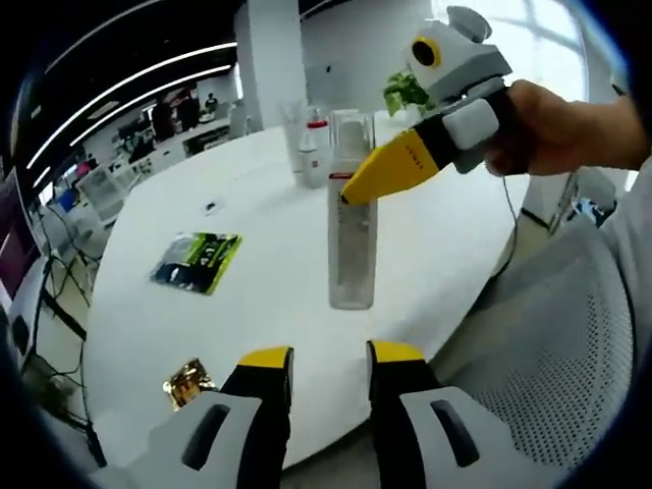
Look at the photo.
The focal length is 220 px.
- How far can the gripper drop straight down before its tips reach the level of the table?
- 8.2 cm.
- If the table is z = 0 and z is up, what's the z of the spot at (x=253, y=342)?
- 0.0 cm.
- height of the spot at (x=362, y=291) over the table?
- 9.8 cm.
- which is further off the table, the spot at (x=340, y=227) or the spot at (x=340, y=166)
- The spot at (x=340, y=166).
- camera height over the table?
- 20.2 cm.
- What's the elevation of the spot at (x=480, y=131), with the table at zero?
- 18.7 cm.
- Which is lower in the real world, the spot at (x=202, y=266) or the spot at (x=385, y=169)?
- The spot at (x=202, y=266).
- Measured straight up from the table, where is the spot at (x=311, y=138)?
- 10.0 cm.
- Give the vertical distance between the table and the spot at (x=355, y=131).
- 17.6 cm.
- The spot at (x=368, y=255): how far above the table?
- 11.7 cm.
